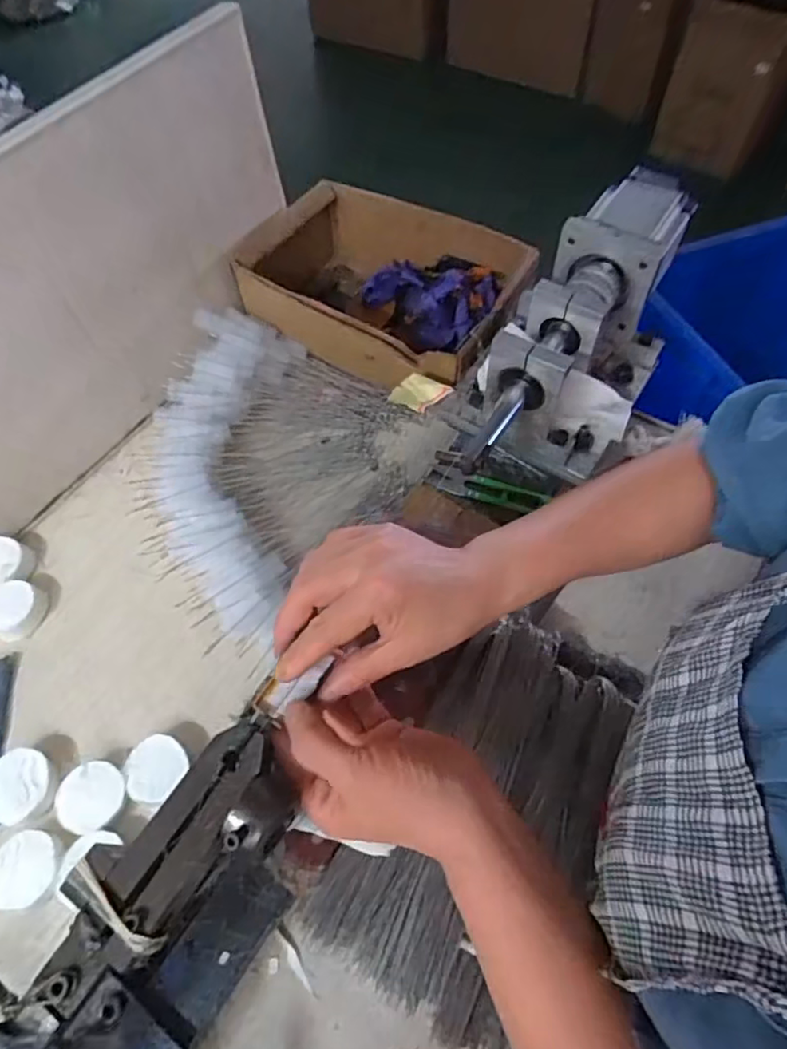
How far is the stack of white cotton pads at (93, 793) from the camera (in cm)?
44.7
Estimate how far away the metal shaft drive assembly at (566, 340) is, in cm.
53.7
